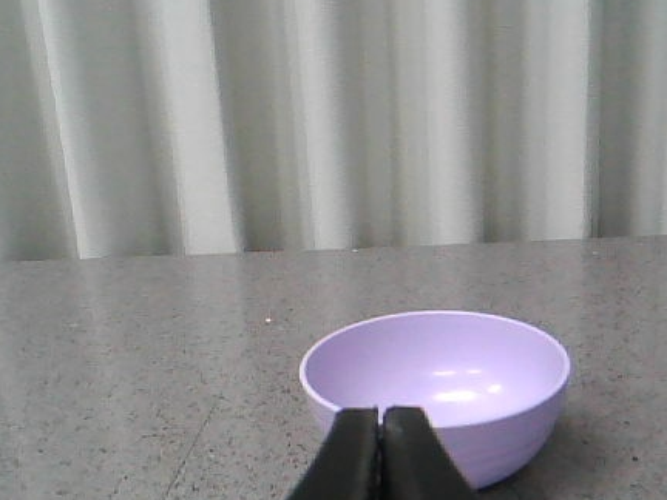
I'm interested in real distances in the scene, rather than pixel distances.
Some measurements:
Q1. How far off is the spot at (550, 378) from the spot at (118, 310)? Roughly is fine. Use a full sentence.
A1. The segment joining the spot at (118, 310) and the spot at (550, 378) has a length of 41 centimeters.

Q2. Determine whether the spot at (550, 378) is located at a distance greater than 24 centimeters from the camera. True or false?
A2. True.

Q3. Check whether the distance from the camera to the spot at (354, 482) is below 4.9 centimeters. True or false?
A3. False.

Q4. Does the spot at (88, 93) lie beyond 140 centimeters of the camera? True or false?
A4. False.

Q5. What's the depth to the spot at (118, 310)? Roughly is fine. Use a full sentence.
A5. The distance between the lens and the spot at (118, 310) is 66 centimeters.

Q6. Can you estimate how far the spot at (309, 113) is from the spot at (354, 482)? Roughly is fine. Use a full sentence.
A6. A string stretched from the spot at (354, 482) to the spot at (309, 113) would measure 70 centimeters.

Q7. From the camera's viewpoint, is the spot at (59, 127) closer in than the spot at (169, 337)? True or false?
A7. False.

